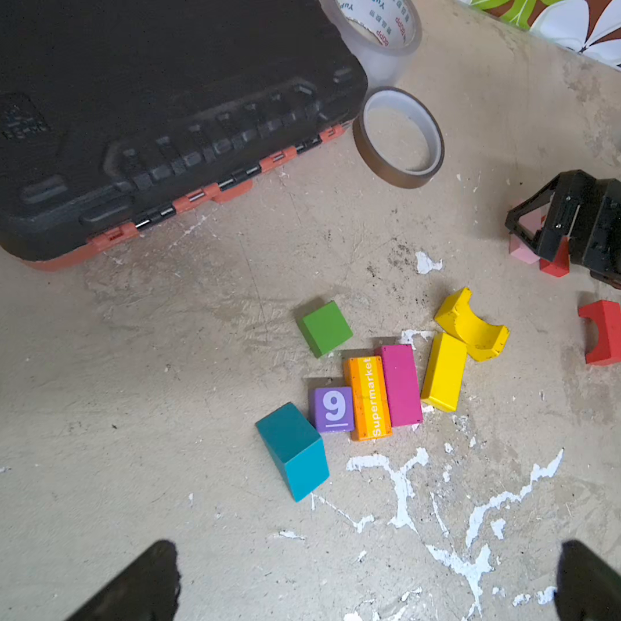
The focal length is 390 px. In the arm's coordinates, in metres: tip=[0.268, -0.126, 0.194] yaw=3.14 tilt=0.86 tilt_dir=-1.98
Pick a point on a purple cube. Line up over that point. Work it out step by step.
Purple cube: at (333, 407)
Going straight down, the gripper lands at: (244, 512)
Error right in the picture ≈ 0.054 m
Error up in the picture ≈ 0.064 m
Picture right, in the arm's axes = (cos(yaw), sin(yaw)) = (cos(3.14), sin(3.14)) = (-1.000, 0.002)
Picture up, in the arm's axes = (-sin(yaw), cos(yaw)) = (-0.002, -1.000)
Move = error right × picture right + error up × picture up = 0.054 × (-1.000, 0.002) + 0.064 × (-0.002, -1.000) = (-0.054, -0.064) m
Goal = tip + move = (0.268, -0.126) + (-0.054, -0.064) = (0.214, -0.190) m
Length of the move = √((-0.054)² + (-0.064)²) = 0.084 m
Lined up before the move (within 0.02 m)? 0.084 ≥ 0.02, so no
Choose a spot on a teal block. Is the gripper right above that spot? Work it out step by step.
Teal block: at (295, 443)
Going straight down, the gripper lands at: (244, 512)
Error right in the picture ≈ 0.026 m
Error up in the picture ≈ 0.040 m
Picture right, in the arm's axes = (cos(yaw), sin(yaw)) = (cos(3.14), sin(3.14)) = (-1.000, 0.002)
Picture up, in the arm's axes = (-sin(yaw), cos(yaw)) = (-0.002, -1.000)
Move = error right × picture right + error up × picture up = 0.026 × (-1.000, 0.002) + 0.040 × (-0.002, -1.000) = (-0.026, -0.040) m
Goal = tip + move = (0.268, -0.126) + (-0.026, -0.040) = (0.242, -0.166) m
Length of the move = √((-0.026)² + (-0.040)²) = 0.048 m
Lined up (within 0.02 m)? 0.048 ≥ 0.02, so no
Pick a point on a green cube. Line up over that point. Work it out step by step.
Green cube: at (325, 329)
Going straight down, the gripper lands at: (244, 512)
Error right in the picture ≈ 0.047 m
Error up in the picture ≈ 0.117 m
Picture right, in the arm's axes = (cos(yaw), sin(yaw)) = (cos(3.14), sin(3.14)) = (-1.000, 0.002)
Picture up, in the arm's axes = (-sin(yaw), cos(yaw)) = (-0.002, -1.000)
Move = error right × picture right + error up × picture up = 0.047 × (-1.000, 0.002) + 0.117 × (-0.002, -1.000) = (-0.047, -0.117) m
Goal = tip + move = (0.268, -0.126) + (-0.047, -0.117) = (0.221, -0.243) m
Length of the move = √((-0.047)² + (-0.117)²) = 0.126 m
Lined up before the move (within 0.02 m)? 0.126 ≥ 0.02, so no
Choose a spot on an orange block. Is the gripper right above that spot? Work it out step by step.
Orange block: at (360, 368)
Going straight down, the gripper lands at: (244, 512)
Error right in the picture ≈ 0.075 m
Error up in the picture ≈ 0.093 m
Picture right, in the arm's axes = (cos(yaw), sin(yaw)) = (cos(3.14), sin(3.14)) = (-1.000, 0.002)
Picture up, in the arm's axes = (-sin(yaw), cos(yaw)) = (-0.002, -1.000)
Move = error right × picture right + error up × picture up = 0.075 × (-1.000, 0.002) + 0.093 × (-0.002, -1.000) = (-0.075, -0.093) m
Goal = tip + move = (0.268, -0.126) + (-0.075, -0.093) = (0.193, -0.219) m
Length of the move = √((-0.075)² + (-0.093)²) = 0.119 m
Lined up (within 0.02 m)? 0.119 ≥ 0.02, so no
